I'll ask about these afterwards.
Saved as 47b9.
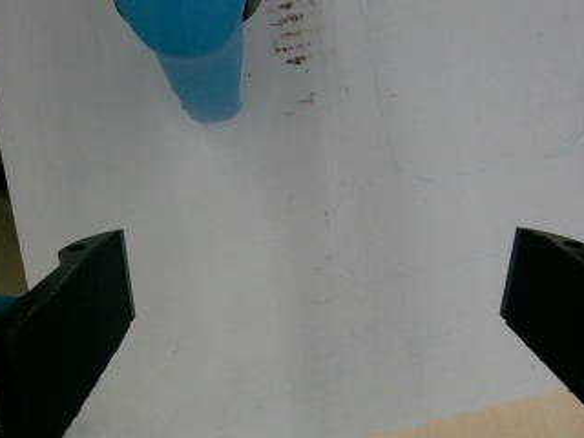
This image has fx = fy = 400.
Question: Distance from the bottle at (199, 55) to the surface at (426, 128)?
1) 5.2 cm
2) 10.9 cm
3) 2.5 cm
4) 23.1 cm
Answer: 4)

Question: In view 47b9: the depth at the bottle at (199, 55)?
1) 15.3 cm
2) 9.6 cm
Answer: 1)

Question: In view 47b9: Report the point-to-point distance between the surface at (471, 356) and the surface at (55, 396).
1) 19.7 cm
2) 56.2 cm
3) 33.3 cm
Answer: 3)

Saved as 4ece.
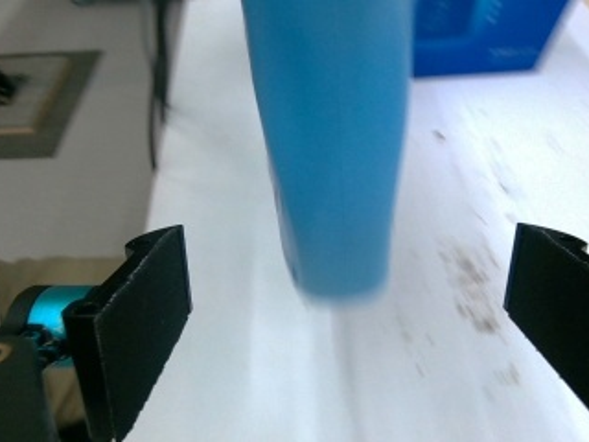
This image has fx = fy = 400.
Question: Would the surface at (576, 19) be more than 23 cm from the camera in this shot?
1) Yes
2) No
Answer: 1)

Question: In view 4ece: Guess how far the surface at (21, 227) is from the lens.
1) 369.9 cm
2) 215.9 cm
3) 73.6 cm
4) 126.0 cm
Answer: 4)

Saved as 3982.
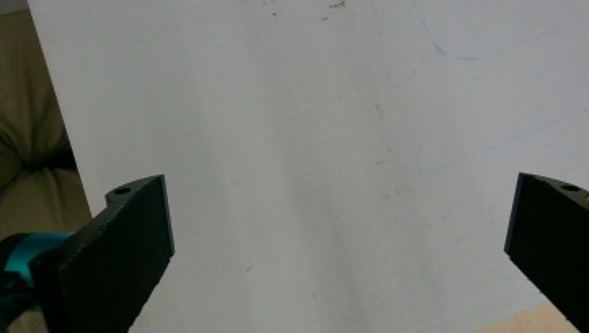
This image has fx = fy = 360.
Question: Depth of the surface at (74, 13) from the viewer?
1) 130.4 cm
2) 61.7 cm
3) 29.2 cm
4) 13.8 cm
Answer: 3)

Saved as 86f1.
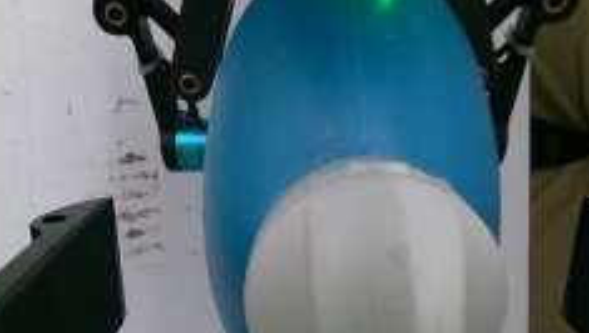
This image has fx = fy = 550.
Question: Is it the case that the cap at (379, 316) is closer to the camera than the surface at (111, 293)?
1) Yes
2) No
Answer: 1)

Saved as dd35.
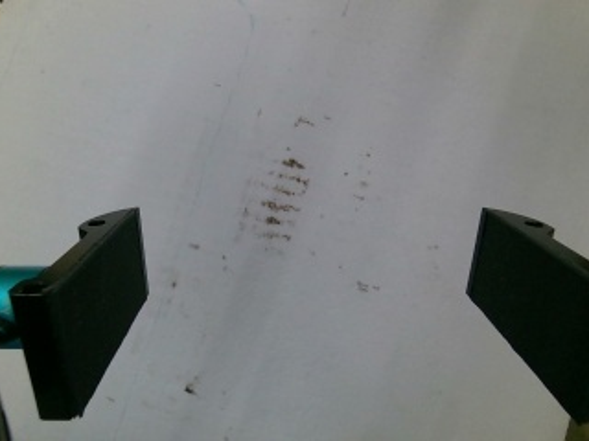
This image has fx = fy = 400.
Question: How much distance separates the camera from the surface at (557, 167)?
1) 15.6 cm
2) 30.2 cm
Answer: 2)

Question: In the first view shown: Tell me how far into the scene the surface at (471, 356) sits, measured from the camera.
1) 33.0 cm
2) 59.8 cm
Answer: 1)

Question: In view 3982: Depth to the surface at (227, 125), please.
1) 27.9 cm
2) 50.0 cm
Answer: 1)

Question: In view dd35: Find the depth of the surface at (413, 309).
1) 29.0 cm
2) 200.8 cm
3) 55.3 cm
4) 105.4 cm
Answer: 1)

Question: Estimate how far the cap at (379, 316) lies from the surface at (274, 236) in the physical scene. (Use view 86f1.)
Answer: 1.7 cm.

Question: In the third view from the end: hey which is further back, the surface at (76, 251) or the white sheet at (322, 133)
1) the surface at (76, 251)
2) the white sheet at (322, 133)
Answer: 2)

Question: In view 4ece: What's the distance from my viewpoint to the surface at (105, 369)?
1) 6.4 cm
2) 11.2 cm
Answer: 1)

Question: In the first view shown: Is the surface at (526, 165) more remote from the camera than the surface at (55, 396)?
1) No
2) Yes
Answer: 2)

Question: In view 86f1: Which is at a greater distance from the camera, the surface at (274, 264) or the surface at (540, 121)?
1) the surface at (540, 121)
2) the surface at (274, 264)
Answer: 1)

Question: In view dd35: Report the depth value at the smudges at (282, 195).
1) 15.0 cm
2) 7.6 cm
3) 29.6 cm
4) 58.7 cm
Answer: 3)

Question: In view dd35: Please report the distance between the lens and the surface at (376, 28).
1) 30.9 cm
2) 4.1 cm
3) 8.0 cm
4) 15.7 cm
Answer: 1)

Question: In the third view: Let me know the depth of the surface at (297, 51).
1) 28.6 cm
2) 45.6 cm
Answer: 1)

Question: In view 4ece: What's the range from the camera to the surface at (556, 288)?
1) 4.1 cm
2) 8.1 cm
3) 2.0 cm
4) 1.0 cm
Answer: 2)

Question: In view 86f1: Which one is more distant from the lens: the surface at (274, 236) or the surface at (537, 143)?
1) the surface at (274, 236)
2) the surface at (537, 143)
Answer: 2)

